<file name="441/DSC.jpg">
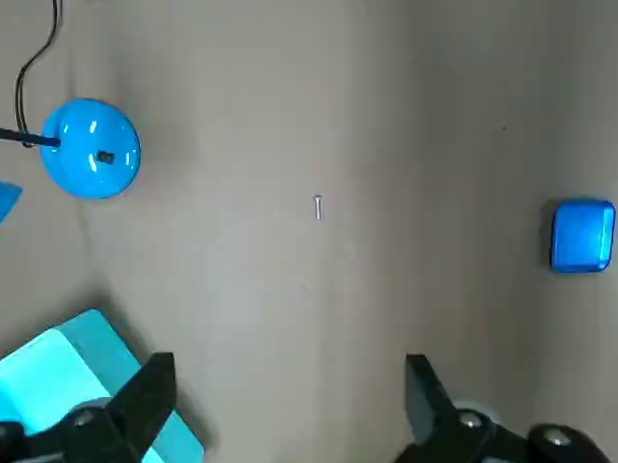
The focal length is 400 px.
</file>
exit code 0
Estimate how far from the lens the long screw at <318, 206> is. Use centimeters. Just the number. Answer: 58.2
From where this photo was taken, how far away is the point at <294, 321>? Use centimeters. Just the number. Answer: 61.4
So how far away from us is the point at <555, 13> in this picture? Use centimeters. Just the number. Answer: 53.3
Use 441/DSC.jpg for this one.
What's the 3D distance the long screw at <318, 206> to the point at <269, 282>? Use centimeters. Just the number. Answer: 13.8
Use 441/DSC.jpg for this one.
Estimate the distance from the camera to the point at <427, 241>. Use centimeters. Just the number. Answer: 58.9
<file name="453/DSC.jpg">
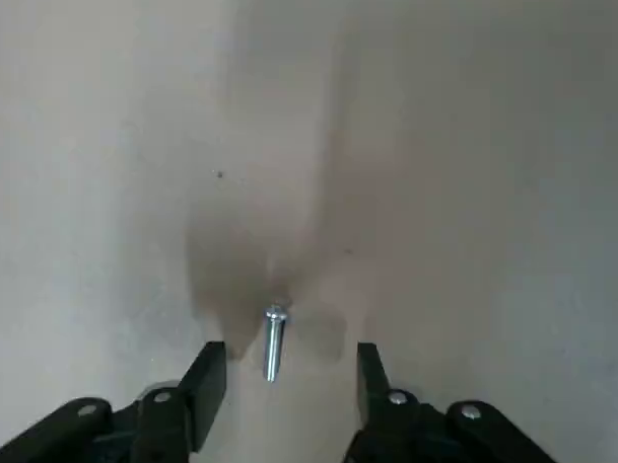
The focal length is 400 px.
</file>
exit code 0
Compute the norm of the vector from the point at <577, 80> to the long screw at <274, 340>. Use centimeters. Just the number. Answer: 15.1
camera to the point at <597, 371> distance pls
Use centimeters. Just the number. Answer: 16.6
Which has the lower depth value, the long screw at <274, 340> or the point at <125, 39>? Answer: point at <125, 39>
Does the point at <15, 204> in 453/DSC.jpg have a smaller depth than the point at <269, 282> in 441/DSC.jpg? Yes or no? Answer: yes
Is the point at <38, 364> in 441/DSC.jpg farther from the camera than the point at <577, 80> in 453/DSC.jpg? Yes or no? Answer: yes
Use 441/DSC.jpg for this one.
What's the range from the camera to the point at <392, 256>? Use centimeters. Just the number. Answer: 59.4
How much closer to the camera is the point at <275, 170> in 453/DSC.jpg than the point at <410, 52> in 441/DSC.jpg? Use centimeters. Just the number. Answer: 39.6
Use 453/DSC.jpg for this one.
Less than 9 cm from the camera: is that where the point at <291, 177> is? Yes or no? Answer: no
